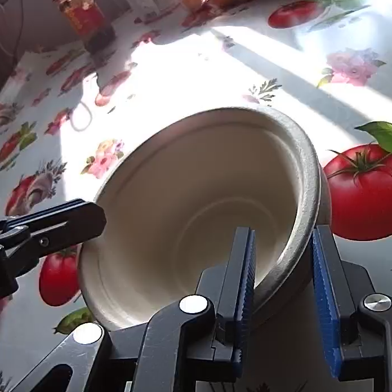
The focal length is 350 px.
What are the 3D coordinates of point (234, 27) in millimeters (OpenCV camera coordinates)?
(41, -204, 383)

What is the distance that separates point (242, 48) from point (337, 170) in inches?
7.99

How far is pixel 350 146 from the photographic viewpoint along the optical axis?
0.671 ft

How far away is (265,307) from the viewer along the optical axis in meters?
0.116

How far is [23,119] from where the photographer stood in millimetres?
569

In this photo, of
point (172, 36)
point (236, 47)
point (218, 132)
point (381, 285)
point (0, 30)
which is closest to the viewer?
point (381, 285)

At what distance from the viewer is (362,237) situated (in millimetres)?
169

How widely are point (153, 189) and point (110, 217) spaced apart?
30 mm

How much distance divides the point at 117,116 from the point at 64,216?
238mm

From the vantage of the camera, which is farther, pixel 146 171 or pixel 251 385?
pixel 146 171

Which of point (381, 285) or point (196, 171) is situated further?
point (196, 171)

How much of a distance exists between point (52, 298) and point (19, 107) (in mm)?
514

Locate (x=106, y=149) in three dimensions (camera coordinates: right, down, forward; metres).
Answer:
(-0.094, -0.045, 0.351)

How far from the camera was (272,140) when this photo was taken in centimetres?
16.5

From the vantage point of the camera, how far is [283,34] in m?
0.320

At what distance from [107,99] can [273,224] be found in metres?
0.325

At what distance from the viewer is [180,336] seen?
74 millimetres

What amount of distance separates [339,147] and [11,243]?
0.642 ft

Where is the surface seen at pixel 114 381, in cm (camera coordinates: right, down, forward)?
(-2.2, 4.5, 7.5)

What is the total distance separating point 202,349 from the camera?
0.075 meters

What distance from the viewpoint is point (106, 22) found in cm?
56.6

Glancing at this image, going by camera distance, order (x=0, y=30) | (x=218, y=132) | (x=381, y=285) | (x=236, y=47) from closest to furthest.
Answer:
(x=381, y=285) < (x=218, y=132) < (x=236, y=47) < (x=0, y=30)

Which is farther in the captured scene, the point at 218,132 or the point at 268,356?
the point at 218,132
